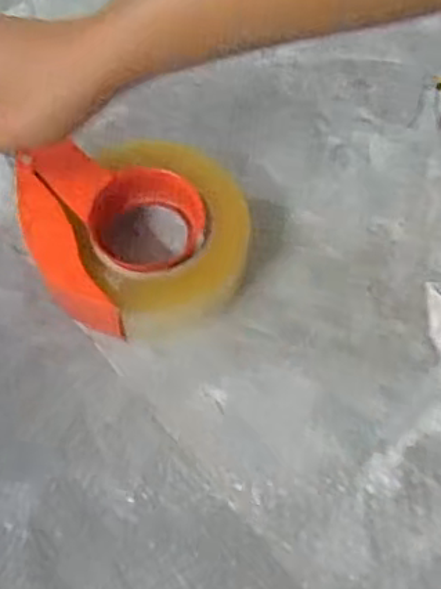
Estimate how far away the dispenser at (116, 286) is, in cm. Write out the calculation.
Opposite edges: (21, 236), (253, 236)
Real size ≈ 16.0 cm
Size in the image = 253 − 21 = 232 px
Focal length ≈ 770 px
Depth = focal length × real size ÷ size in the image = 770 × 16.0 ÷ 232 = 53.1 cm
